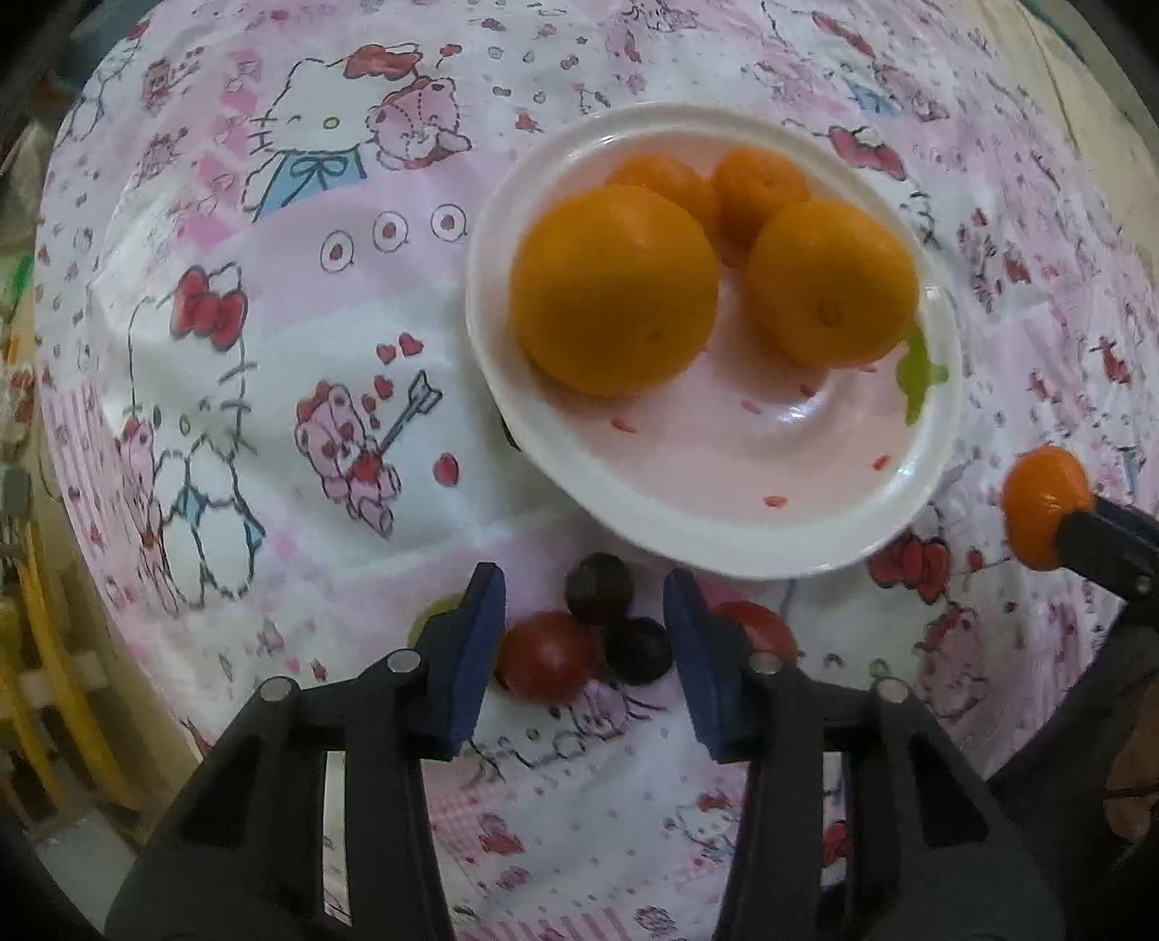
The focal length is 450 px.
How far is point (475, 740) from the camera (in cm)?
13.0
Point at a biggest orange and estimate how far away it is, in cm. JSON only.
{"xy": [613, 279], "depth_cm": 10.3}
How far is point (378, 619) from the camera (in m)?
0.13
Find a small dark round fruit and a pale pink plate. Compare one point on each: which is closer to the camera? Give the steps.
Small dark round fruit: pixel (597, 589), depth ≈ 12.9 cm
Pale pink plate: pixel (758, 465), depth ≈ 15.0 cm
Comparison: 12.9 < 15.0
Closer to the camera: small dark round fruit
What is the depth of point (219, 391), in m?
0.12
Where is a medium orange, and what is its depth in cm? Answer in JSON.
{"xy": [831, 282], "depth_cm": 11.3}
